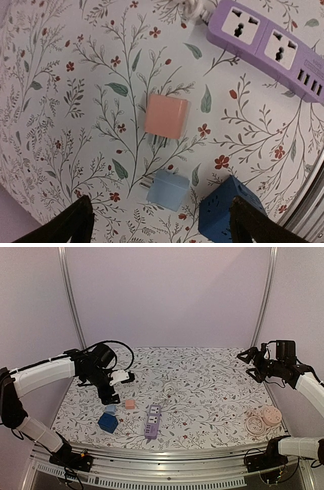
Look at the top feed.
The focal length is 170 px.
- Which sits closer to the camera, the light blue plug seen at column 167, row 189 or the spot at pixel column 115, row 172, in this frame?
a) the spot at pixel column 115, row 172
b) the light blue plug seen at column 167, row 189
- b
- Which is nearer to the camera, would you say: the strip seen at column 268, row 41 or the spot at pixel column 262, row 187?
a) the strip seen at column 268, row 41
b) the spot at pixel column 262, row 187
- a
- State how much farther from the camera the spot at pixel column 79, row 173 is than the spot at pixel column 184, row 39.
a) 95 mm
b) 37 mm
c) 154 mm
d) 59 mm
- d
- From this vantage point, how far off is the pink plug seen at column 167, row 117?
a) 49 mm
b) 76 mm
c) 177 mm
d) 116 mm
- c
- Give the depth of the spot at pixel column 279, row 122 relative to the camera.
a) 80 mm
b) 175 mm
- b
- Depth order question: does the spot at pixel column 181, row 8 come after the spot at pixel column 203, row 227 going away from the camera?
a) Yes
b) No
- a
